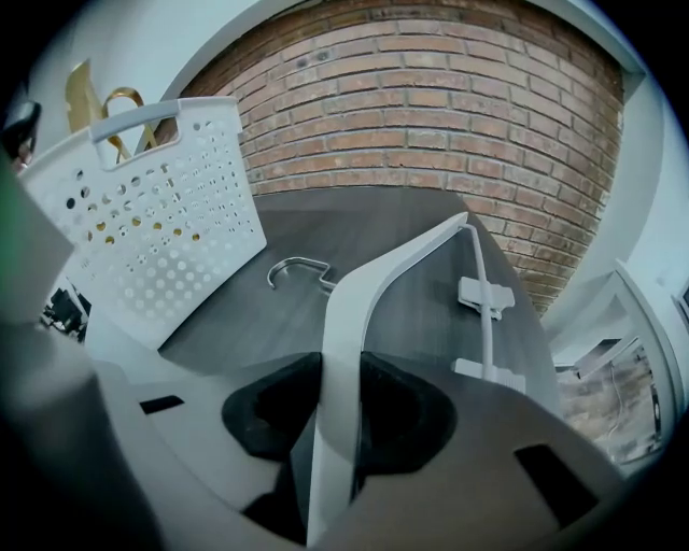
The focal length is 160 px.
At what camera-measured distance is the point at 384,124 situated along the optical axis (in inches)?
14.26

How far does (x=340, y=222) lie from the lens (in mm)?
294

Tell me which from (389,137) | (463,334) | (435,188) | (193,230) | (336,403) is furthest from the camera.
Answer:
(435,188)

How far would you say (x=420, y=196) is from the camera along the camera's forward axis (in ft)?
1.253

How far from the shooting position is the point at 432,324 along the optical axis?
0.398ft

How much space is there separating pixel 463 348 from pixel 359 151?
55.0 centimetres

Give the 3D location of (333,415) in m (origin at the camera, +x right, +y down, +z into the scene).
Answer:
(-0.006, 0.091, 0.084)

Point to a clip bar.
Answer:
[486,331]

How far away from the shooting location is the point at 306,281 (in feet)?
0.596

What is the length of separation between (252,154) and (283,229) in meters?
0.531

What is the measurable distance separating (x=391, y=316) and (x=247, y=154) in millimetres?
802

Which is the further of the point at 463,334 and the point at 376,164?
the point at 376,164

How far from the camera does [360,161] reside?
457 mm

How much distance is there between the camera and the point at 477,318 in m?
0.118

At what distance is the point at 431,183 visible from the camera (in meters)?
0.427

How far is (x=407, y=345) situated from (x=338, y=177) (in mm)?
556

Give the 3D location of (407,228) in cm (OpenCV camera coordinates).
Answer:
(10.4, -7.1, 24.8)

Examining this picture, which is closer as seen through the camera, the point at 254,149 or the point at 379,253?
the point at 379,253
